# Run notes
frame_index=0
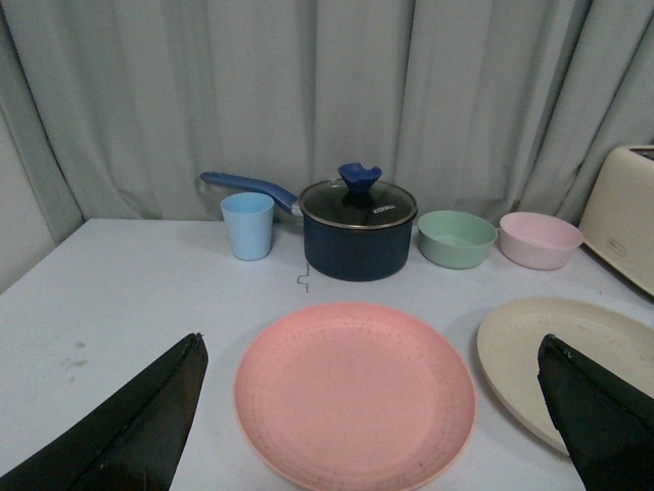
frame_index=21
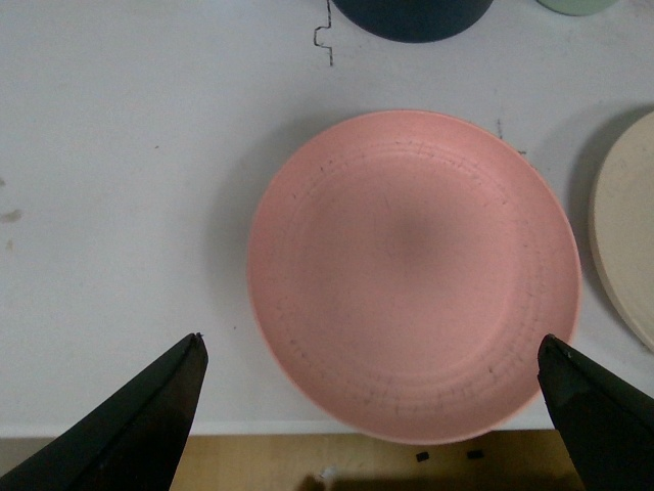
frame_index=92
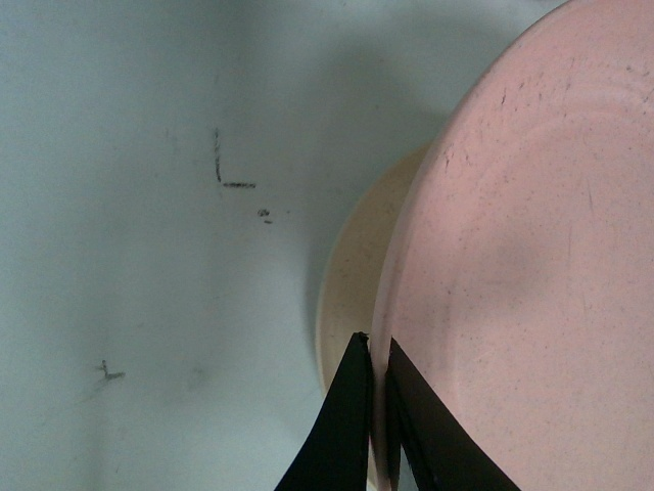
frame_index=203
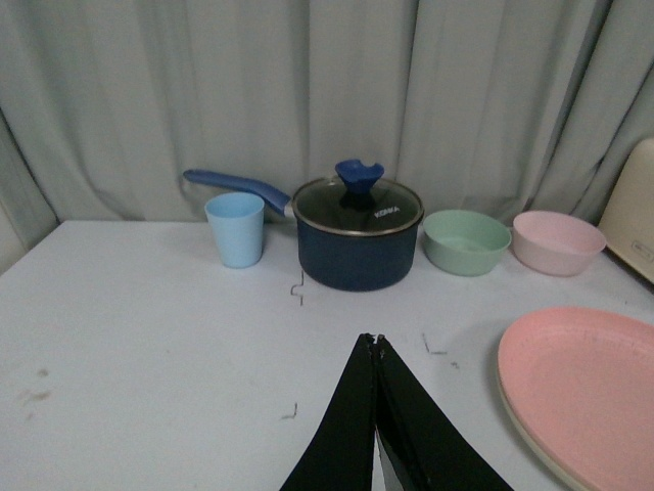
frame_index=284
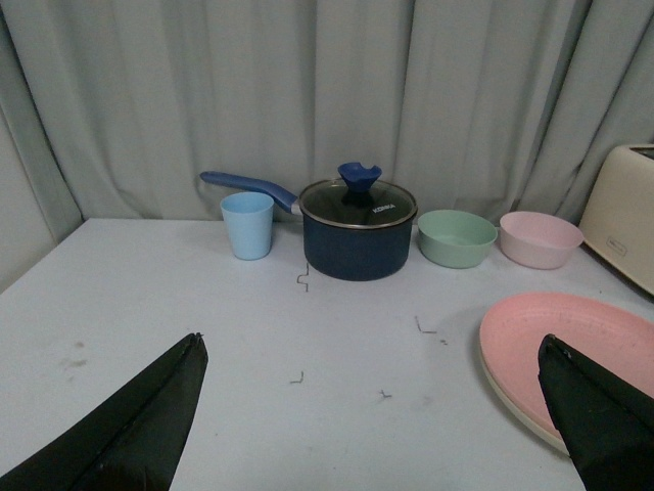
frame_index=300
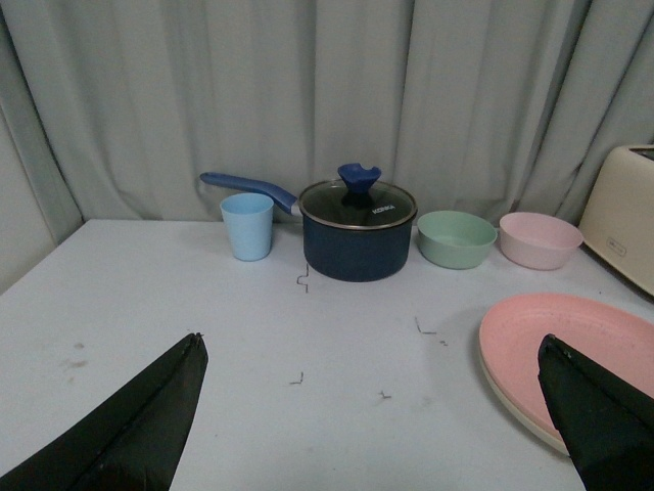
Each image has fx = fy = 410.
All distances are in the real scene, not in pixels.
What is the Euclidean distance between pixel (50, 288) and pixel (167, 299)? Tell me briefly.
About 16.8 cm, straight-line.
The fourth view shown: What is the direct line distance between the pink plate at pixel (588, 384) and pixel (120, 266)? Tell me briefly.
It's about 57.5 cm.
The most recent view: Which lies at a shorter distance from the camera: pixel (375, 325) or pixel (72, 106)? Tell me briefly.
Going with pixel (375, 325).
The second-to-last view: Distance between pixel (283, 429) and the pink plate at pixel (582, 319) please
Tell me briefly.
Roughly 37.1 cm in a straight line.
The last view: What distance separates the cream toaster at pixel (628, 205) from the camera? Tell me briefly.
About 57.3 cm.
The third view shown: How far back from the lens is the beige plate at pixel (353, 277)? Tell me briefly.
About 19.8 cm from the camera.
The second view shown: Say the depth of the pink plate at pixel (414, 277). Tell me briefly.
I'd estimate 29.6 cm.
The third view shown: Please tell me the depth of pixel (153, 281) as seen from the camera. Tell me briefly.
About 19.7 cm from the camera.
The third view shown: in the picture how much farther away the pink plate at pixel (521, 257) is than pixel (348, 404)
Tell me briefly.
The gap is 5.6 cm.
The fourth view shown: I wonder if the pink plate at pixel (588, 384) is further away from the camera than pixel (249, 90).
Nope
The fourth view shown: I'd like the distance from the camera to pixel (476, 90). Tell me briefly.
Maybe 51.6 cm.
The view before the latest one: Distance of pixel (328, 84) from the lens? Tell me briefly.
Approximately 56.8 cm.
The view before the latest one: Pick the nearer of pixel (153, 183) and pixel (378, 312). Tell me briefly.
Should be pixel (378, 312).
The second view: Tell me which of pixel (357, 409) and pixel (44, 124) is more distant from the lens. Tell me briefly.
Pixel (44, 124) is further away.
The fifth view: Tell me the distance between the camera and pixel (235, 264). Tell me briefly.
Pixel (235, 264) sits about 61.1 cm away.
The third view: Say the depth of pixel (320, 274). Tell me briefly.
I'd say 22.1 cm.
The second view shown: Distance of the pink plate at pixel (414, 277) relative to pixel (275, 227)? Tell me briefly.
About 10.6 cm.
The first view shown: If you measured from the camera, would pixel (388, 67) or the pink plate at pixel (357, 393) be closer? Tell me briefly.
That's the pink plate at pixel (357, 393).
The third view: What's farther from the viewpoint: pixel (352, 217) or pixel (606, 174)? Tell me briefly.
Probably pixel (352, 217).
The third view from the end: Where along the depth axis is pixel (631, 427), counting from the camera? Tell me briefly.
Depth: 35.1 cm.
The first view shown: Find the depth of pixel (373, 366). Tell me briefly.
It's about 44.2 cm away.
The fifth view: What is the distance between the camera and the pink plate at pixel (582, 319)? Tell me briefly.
Looks like 48.2 cm.
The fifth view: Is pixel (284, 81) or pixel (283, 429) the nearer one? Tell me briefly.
The closer one is pixel (283, 429).
